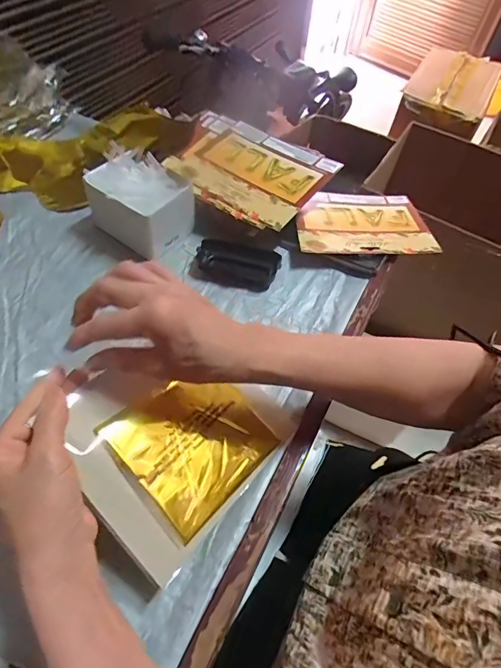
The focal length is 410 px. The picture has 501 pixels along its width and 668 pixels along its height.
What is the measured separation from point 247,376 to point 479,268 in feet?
2.615

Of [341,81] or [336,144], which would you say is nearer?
[336,144]

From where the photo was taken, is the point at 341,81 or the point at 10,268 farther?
the point at 341,81

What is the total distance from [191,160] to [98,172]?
139 mm

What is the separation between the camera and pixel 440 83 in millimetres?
1591

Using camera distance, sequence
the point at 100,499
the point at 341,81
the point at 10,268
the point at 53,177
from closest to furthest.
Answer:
the point at 100,499 < the point at 10,268 < the point at 53,177 < the point at 341,81

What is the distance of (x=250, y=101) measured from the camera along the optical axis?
4.434ft

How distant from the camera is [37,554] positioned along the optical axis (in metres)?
0.264

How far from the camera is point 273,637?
1.735ft

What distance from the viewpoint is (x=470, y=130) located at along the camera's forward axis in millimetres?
1257

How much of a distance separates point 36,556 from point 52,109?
0.732m

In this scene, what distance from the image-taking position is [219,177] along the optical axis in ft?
1.922

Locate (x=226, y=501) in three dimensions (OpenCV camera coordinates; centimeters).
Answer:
(-2.1, 14.9, 36.3)

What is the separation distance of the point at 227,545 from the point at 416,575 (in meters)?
0.161

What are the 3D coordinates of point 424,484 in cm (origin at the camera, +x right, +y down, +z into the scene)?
(13.2, 11.4, 31.1)

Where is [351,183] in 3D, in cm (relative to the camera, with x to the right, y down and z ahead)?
(33.9, -50.3, 136.6)

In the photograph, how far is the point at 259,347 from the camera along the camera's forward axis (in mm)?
325

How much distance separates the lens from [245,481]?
383 millimetres

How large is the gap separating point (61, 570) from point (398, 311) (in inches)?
39.49

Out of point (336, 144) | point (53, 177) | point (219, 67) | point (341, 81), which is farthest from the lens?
point (341, 81)

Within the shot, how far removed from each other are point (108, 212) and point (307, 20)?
2124 mm

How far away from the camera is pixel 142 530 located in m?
0.326

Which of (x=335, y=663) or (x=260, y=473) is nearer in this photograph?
(x=335, y=663)
